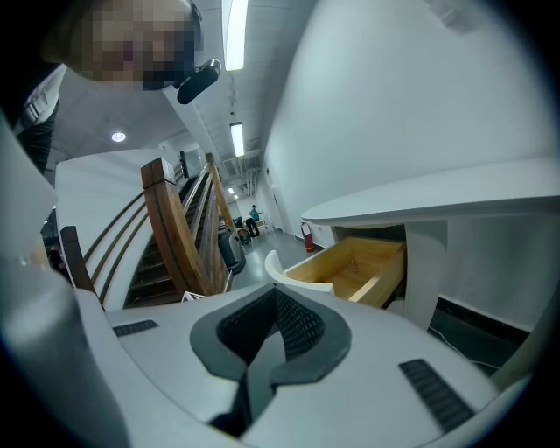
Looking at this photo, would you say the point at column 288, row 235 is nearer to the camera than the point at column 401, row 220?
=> no
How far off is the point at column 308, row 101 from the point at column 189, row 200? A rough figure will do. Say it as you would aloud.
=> one thousand four hundred forty-one millimetres
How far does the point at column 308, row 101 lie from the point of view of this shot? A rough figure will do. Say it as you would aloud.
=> one thousand ten millimetres
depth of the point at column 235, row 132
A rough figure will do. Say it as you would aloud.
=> two thousand ten millimetres
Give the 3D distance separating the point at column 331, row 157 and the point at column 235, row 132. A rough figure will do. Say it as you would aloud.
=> one thousand eight hundred forty-six millimetres
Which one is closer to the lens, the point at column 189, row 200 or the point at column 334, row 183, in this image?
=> the point at column 189, row 200
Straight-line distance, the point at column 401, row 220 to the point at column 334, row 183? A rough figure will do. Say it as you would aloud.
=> one thousand one hundred eight millimetres
